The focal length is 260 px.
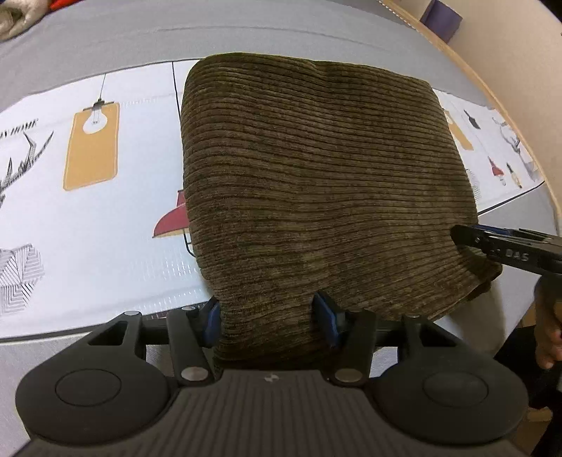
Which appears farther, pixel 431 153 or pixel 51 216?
pixel 431 153

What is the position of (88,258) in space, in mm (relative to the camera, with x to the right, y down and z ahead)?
(-147, 18, 171)

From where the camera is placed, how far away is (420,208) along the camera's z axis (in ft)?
0.720

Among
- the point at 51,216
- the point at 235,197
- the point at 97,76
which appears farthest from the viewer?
the point at 97,76

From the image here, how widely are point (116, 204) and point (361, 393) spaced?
22.0cm

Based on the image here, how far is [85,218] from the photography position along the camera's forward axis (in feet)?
0.595

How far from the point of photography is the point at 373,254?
179 mm

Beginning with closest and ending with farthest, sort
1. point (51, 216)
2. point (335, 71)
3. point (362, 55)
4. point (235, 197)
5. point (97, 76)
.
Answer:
point (235, 197)
point (51, 216)
point (335, 71)
point (97, 76)
point (362, 55)

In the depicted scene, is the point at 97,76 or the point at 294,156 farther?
the point at 97,76

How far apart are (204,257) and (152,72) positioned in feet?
0.928

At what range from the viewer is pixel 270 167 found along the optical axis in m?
0.162

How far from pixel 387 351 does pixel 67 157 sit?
35.1 centimetres

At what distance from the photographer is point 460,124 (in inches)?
17.40

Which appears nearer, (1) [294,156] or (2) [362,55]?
(1) [294,156]

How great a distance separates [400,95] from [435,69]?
0.620m

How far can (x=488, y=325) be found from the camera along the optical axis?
241mm

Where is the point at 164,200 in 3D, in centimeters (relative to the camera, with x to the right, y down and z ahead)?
(-9.1, -2.9, 20.7)

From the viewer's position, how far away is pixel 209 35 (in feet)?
1.074

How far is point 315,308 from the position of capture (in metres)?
0.143

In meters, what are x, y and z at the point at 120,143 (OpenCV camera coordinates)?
(-0.150, -0.090, 0.215)

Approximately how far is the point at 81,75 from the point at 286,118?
12.24 inches

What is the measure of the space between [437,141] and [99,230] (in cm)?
34.6

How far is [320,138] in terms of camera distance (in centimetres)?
19.2
